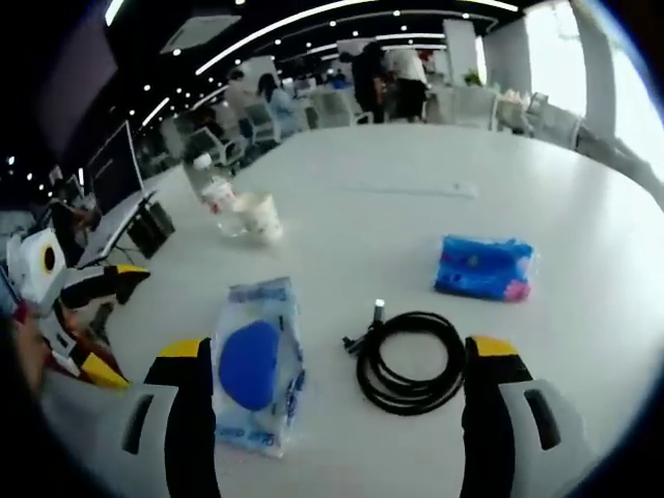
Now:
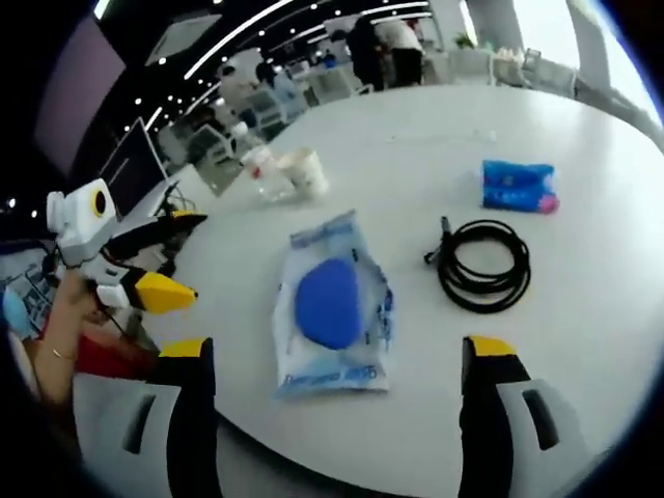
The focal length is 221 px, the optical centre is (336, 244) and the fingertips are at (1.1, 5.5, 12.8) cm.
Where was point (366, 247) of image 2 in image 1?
[293, 319]
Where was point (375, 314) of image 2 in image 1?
[285, 389]
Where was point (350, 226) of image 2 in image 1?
[283, 292]
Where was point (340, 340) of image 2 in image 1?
[252, 402]
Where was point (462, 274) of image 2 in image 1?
[380, 371]
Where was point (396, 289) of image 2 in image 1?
[313, 369]
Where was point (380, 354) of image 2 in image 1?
[280, 427]
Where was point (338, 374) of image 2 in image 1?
[243, 431]
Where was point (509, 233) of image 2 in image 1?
[451, 332]
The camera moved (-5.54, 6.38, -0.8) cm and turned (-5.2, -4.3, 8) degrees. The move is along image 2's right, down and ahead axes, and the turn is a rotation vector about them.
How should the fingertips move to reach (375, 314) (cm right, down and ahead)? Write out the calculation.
Same point in image 1: (285, 389)
Lens distortion: too large to triangulate
Estimated depth: about 20.4 cm
Right of the camera: about 3.7 cm
Down from the camera: about 6.8 cm
Offset = (right, down, depth) - fingertips = (3.7, 6.8, 20.4) - (1.1, 5.5, 12.8) = (2.6, 1.3, 7.6) cm
Between the fingers? no
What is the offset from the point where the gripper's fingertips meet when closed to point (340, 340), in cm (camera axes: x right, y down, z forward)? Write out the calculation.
Same point in image 1: (252, 402)
Lens distortion: too large to triangulate
Estimated depth: about 19.5 cm
Right of the camera: about 0.4 cm
Down from the camera: about 9.1 cm
Offset = (right, down, depth) - fingertips = (0.4, 9.1, 19.5) - (1.1, 5.5, 12.8) = (-0.7, 3.6, 6.7) cm
Between the fingers? no
